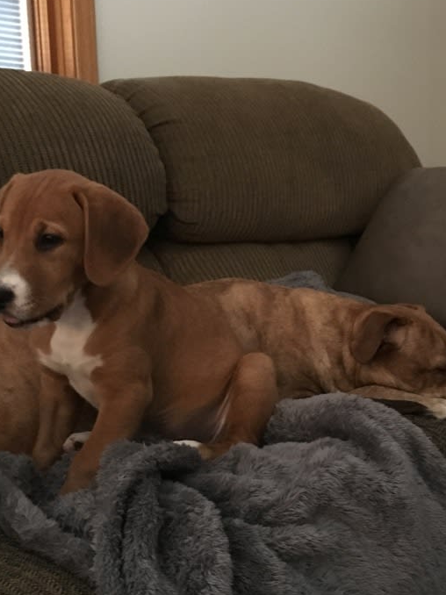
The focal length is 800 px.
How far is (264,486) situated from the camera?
1.20m

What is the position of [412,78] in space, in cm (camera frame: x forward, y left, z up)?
(437, -103, 119)

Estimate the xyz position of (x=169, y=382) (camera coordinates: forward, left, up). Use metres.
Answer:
(1.66, 0.11, -0.18)

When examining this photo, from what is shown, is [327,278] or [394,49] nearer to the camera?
[327,278]

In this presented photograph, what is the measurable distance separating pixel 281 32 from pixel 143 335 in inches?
94.9

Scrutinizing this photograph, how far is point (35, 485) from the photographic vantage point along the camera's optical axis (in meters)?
1.40

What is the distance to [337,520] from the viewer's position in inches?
47.0

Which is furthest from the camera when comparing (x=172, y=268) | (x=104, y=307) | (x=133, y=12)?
(x=133, y=12)

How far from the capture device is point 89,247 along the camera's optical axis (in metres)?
1.42

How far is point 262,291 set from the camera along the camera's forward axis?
2.09m

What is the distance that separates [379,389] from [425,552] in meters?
0.69

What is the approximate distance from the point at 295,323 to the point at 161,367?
512mm

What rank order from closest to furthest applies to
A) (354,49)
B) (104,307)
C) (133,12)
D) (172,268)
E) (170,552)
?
(170,552)
(104,307)
(172,268)
(133,12)
(354,49)

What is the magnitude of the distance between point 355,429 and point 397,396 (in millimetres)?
463

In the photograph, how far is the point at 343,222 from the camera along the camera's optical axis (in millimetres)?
2719

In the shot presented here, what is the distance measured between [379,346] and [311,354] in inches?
7.1

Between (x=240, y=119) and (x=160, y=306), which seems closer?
(x=160, y=306)

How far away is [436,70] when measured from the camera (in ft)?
14.8

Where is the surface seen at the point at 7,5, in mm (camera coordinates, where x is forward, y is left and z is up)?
(2788, 738, 1000)

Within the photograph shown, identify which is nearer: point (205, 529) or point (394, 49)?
point (205, 529)

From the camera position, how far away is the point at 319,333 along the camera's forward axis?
6.62ft

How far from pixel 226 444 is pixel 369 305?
27.2 inches

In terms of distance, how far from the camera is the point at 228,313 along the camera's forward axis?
1.99 m
